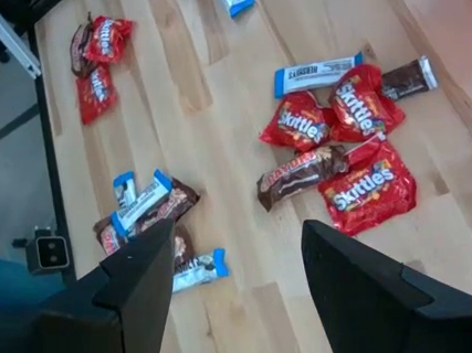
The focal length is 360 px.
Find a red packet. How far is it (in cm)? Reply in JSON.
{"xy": [368, 114], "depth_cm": 32.1}
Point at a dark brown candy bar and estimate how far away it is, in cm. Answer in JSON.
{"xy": [317, 164], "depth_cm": 34.3}
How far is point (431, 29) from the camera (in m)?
0.330
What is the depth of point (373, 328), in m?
0.069
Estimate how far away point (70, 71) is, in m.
0.574
